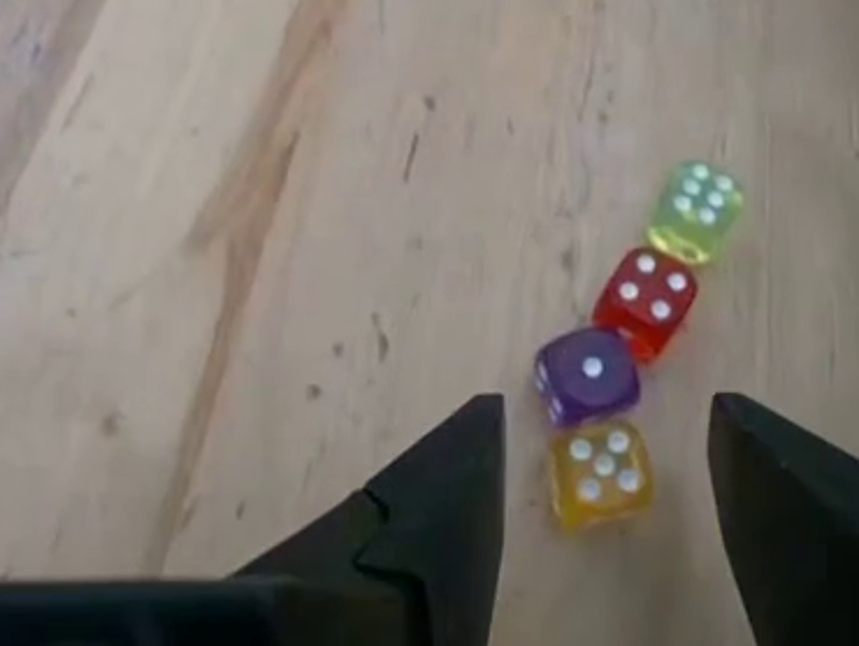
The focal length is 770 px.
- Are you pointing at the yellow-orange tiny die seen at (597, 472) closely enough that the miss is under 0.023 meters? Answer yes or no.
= Yes.
